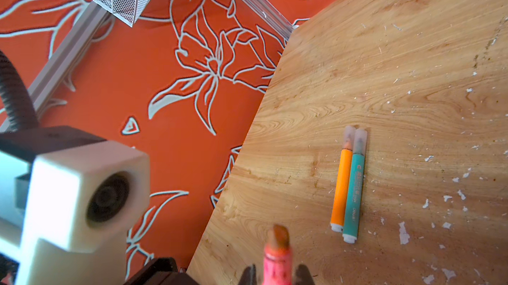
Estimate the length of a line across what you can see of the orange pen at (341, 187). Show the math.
True span ≈ 13.5 cm
Edges: (335, 231), (351, 126)
Apparent span = √((351 - 335)² + (231 - 126)²) = 106 px
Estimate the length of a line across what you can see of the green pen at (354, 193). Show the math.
True span ≈ 13.6 cm
Edges: (349, 242), (361, 129)
Apparent span = √((361 - 349)² + (242 - 129)²) = 114 px
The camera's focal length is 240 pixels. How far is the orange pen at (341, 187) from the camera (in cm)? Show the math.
Distance = focal length · true span / apparent span = 240 · 13.5 / 106 = 30.6 cm
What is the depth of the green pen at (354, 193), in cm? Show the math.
Distance = focal length · true span / apparent span = 240 · 13.6 / 114 = 28.6 cm
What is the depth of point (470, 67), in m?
0.25
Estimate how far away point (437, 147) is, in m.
0.24
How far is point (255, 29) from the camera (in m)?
0.75
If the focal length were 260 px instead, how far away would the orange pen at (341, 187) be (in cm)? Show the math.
Distance = focal length · true span / apparent span = 260 · 13.5 / 106 = 33.1 cm
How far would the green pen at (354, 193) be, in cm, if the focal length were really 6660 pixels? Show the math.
Distance = focal length · true span / apparent span = 6660 · 13.6 / 114 = 794.5 cm
